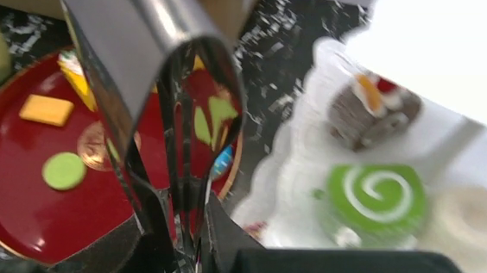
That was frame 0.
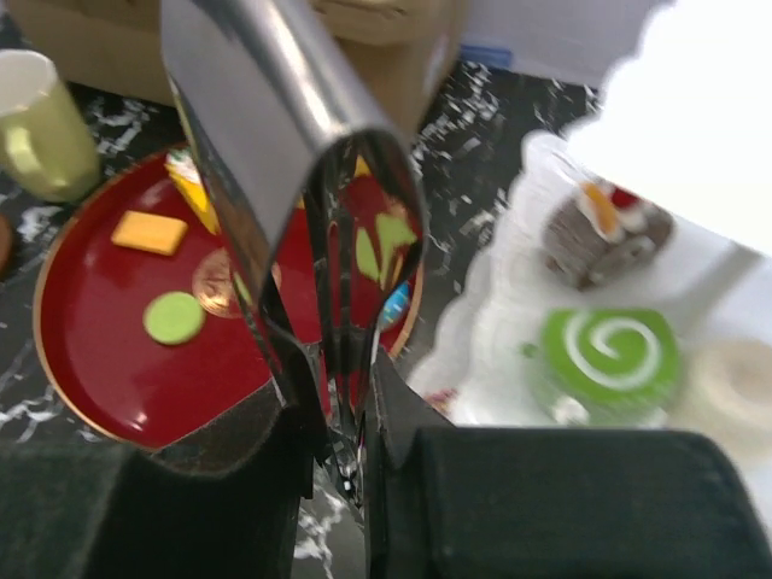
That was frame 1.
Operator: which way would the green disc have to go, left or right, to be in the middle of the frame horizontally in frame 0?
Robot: Right.
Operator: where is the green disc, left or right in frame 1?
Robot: Left.
